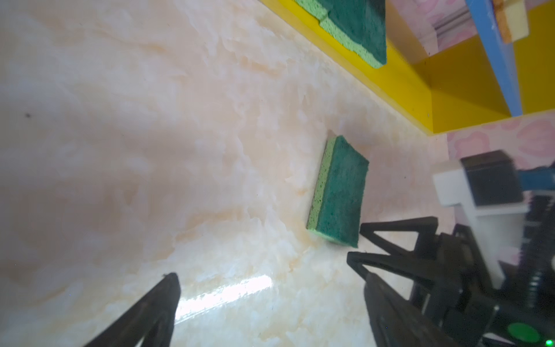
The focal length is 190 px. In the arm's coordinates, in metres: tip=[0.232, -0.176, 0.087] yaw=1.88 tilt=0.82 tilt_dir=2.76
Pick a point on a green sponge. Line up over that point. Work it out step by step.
Green sponge: at (334, 217)
Going straight down, the gripper lands at: (211, 251)
Error right in the picture ~ 0.134 m
Error up in the picture ~ 0.020 m
Picture right, in the arm's axes = (cos(yaw), sin(yaw)) = (cos(1.88), sin(1.88)) = (-0.304, 0.953)
Picture up, in the arm's axes = (-sin(yaw), cos(yaw)) = (-0.953, -0.304)
Move = error right * picture right + error up * picture up = 0.134 * (-0.304, 0.953) + 0.020 * (-0.953, -0.304) = (-0.060, 0.122) m
Goal = tip + move = (0.232, -0.176) + (-0.060, 0.122) = (0.172, -0.054) m
Distance to move = sqrt((-0.060)**2 + 0.122**2) = 0.136 m
Lined up to begin with (within 0.02 m)? 0.136 >= 0.02, so no
